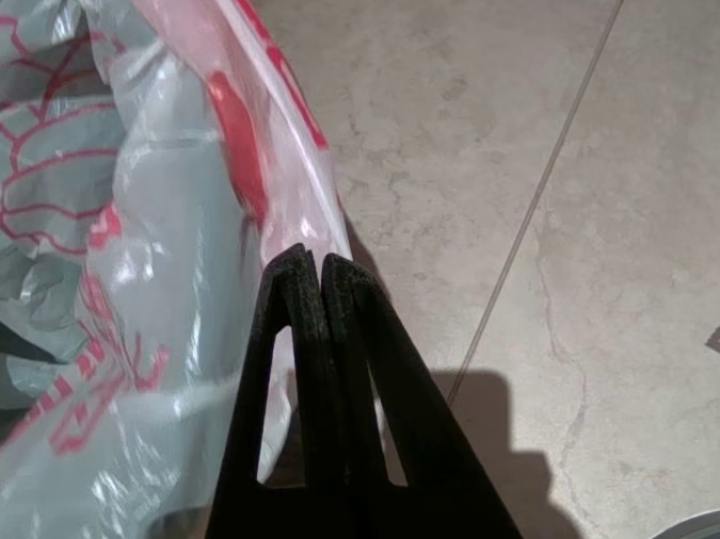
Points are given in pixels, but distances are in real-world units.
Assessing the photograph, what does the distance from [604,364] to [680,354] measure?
0.038m

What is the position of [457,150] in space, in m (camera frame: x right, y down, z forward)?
(0.058, -0.073, 0.440)

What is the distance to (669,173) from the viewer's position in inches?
16.45

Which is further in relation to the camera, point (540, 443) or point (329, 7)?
point (329, 7)

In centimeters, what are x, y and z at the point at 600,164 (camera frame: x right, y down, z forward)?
(13.8, -6.1, 42.5)

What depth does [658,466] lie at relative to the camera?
0.376 metres

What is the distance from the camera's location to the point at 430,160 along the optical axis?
0.441 meters

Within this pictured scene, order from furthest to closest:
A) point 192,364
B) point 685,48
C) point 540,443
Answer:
point 685,48
point 540,443
point 192,364

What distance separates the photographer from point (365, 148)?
450 mm

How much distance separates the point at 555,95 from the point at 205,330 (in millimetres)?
362

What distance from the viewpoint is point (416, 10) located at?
47.1cm

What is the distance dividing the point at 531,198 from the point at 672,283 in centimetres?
8.9

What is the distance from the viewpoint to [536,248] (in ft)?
1.366

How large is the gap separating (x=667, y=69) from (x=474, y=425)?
0.238m

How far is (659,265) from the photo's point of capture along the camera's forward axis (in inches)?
15.91

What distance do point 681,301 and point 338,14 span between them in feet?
0.921

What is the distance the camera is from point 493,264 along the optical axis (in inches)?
16.41

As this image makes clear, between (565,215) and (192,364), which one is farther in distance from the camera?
(565,215)

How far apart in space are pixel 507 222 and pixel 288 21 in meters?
0.208

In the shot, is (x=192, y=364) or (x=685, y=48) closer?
(x=192, y=364)

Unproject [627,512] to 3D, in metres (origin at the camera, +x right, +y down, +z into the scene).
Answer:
(0.137, 0.126, 0.372)

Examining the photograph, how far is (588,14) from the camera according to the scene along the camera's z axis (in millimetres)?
453

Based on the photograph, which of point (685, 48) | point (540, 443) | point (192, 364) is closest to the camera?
point (192, 364)
